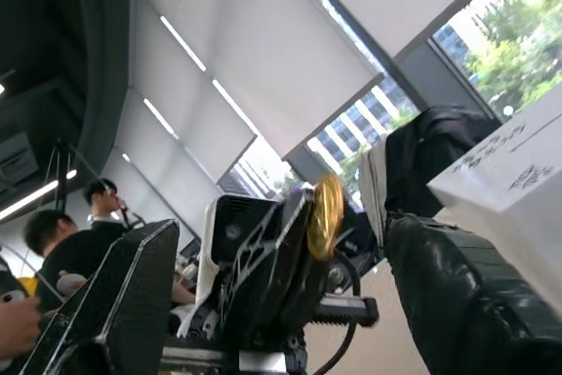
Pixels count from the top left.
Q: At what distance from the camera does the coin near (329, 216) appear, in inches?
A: 4 in.
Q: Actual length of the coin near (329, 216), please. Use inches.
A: 1 in.
